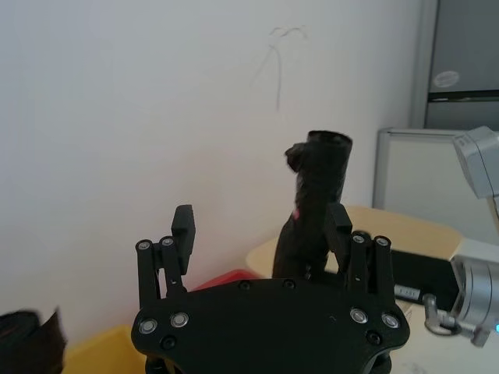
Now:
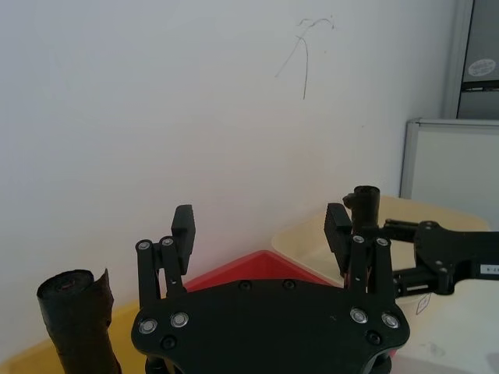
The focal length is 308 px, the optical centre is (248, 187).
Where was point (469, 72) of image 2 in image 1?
[435, 84]
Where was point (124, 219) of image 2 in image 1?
[82, 244]
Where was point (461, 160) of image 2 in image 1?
[431, 170]
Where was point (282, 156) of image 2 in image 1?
[256, 168]
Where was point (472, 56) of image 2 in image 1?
[437, 68]
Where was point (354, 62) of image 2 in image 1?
[327, 72]
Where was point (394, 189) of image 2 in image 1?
[368, 199]
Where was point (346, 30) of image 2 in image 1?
[318, 40]
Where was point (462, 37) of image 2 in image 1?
[427, 49]
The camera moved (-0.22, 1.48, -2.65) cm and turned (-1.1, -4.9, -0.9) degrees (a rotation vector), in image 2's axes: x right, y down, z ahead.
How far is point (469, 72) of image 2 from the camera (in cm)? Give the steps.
Match in image 1: (435, 84)
Lens distortion: small
With the camera's turn undone = (435, 84) rotated by (1.1, 4.9, 0.9) degrees = (476, 74)
Shift in x = 476 - 469 = 7 px, too small to triangulate
Depth ≈ 85.8 cm
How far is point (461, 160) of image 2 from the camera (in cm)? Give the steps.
Match in image 1: (431, 170)
Lens distortion: small
With the camera's turn undone = (431, 170) rotated by (1.1, 4.9, 0.9) degrees = (469, 166)
Shift in x = 469 - 461 = 8 px, too small to triangulate
Depth ≈ 70.2 cm
